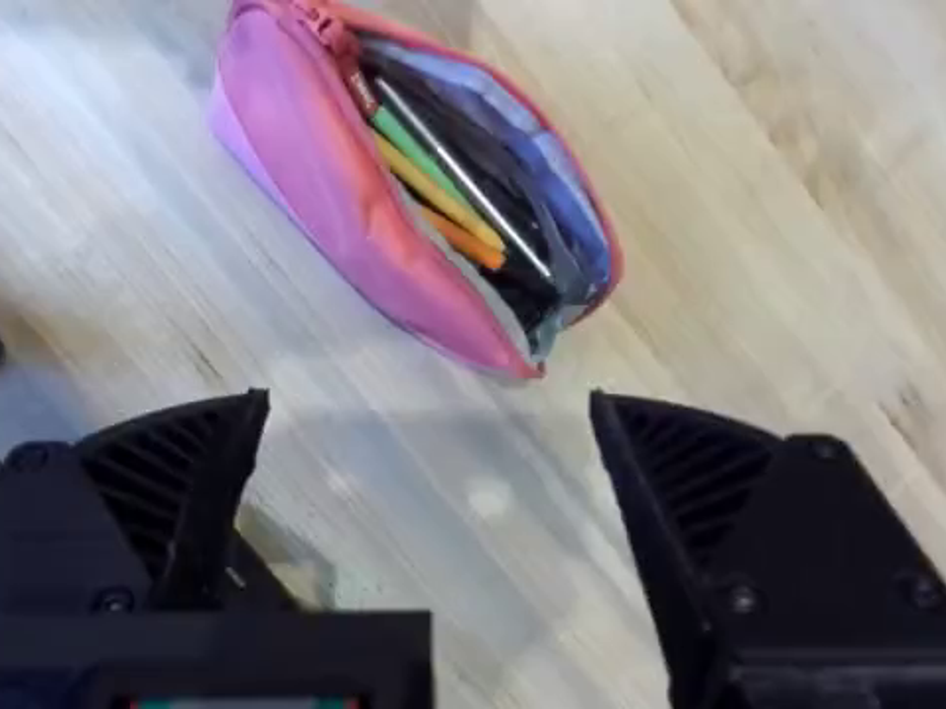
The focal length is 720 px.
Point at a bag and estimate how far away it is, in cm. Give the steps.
Location: (326, 188)
Endpoints: (321, 253), (501, 74)
Apparent size = √((501 - 321)² + (253 - 74)²) = 254 px
Physical size ≈ 12.2 cm
Distance from the camera = focal length · physical size / apparent size = 720 · 12.2 / 254 = 34.6 cm
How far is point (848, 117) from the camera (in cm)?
43.2
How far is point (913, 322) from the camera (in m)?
0.437
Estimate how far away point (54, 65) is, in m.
0.380
